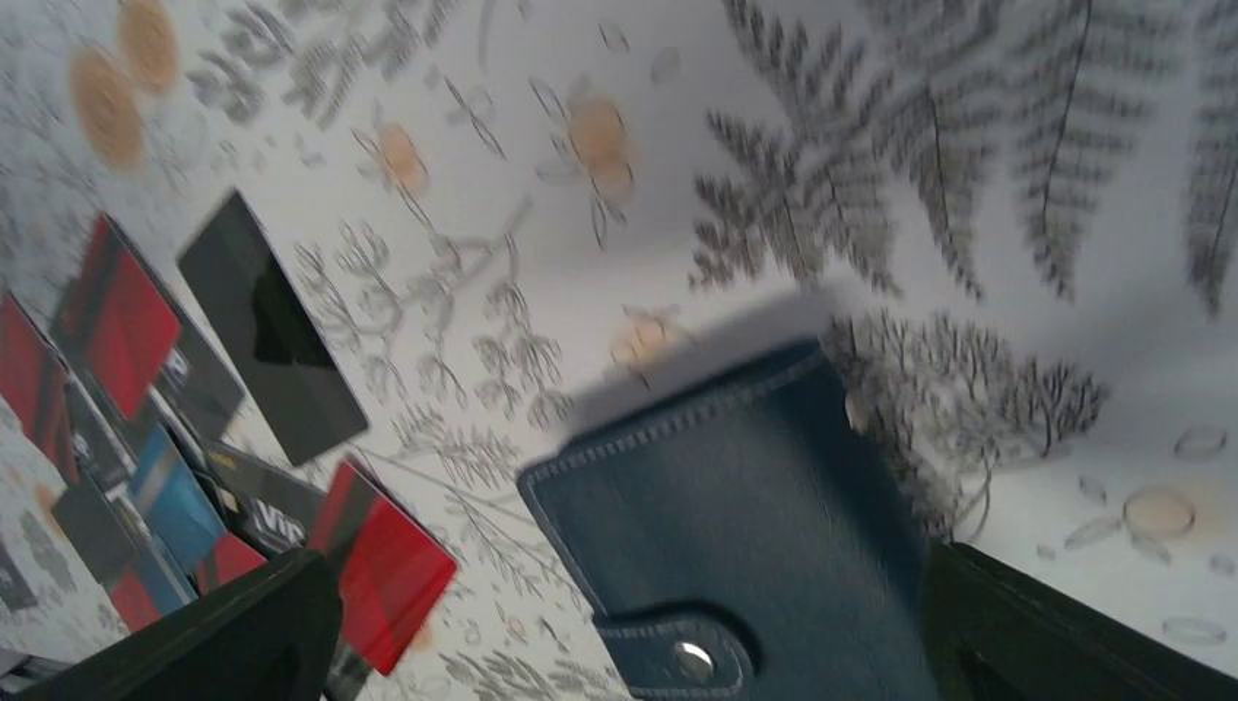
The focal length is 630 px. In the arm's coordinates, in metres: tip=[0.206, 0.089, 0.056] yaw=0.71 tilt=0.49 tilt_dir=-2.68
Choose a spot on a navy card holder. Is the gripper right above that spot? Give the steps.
Navy card holder: at (720, 507)
Going straight down, the gripper lands at: (706, 489)
Error right in the picture ≈ 0.002 m
Error up in the picture ≈ -0.003 m
Picture right, in the arm's axes = (cos(yaw), sin(yaw)) = (cos(0.71), sin(0.71)) = (0.758, 0.652)
Picture up, in the arm's axes = (-sin(yaw), cos(yaw)) = (-0.652, 0.758)
Move = error right × picture right + error up × picture up = 0.002 × (0.758, 0.652) + (-0.003) × (-0.652, 0.758) = (0.003, -0.001) m
Target = tip + move = (0.206, 0.089) + (0.003, -0.001) = (0.209, 0.088) m
Length of the move = √(0.003² + (-0.001)²) = 0.003 m
Lined up (within 0.02 m)? 0.003 < 0.02, so yes
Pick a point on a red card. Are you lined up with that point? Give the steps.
Red card: at (393, 565)
Going straight down, the gripper lands at: (706, 489)
Error right in the picture ≈ -0.119 m
Error up in the picture ≈ -0.071 m
Picture right, in the arm's axes = (cos(yaw), sin(yaw)) = (cos(0.71), sin(0.71)) = (0.758, 0.652)
Picture up, in the arm's axes = (-sin(yaw), cos(yaw)) = (-0.652, 0.758)
Move = error right × picture right + error up × picture up = -0.119 × (0.758, 0.652) + (-0.071) × (-0.652, 0.758) = (-0.044, -0.131) m
Target = tip + move = (0.206, 0.089) + (-0.044, -0.131) = (0.162, -0.042) m
Length of the move = √((-0.044)² + (-0.131)²) = 0.138 m
Lined up (within 0.02 m)? 0.138 ≥ 0.02, so no
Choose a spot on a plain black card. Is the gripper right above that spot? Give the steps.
Plain black card: at (229, 266)
Going straight down, the gripper lands at: (706, 489)
Error right in the picture ≈ -0.175 m
Error up in the picture ≈ 0.028 m
Picture right, in the arm's axes = (cos(yaw), sin(yaw)) = (cos(0.71), sin(0.71)) = (0.758, 0.652)
Picture up, in the arm's axes = (-sin(yaw), cos(yaw)) = (-0.652, 0.758)
Move = error right × picture right + error up × picture up = -0.175 × (0.758, 0.652) + 0.028 × (-0.652, 0.758) = (-0.151, -0.093) m
Target = tip + move = (0.206, 0.089) + (-0.151, -0.093) = (0.055, -0.004) m
Length of the move = √((-0.151)² + (-0.093)²) = 0.177 m
Lined up (within 0.02 m)? 0.177 ≥ 0.02, so no
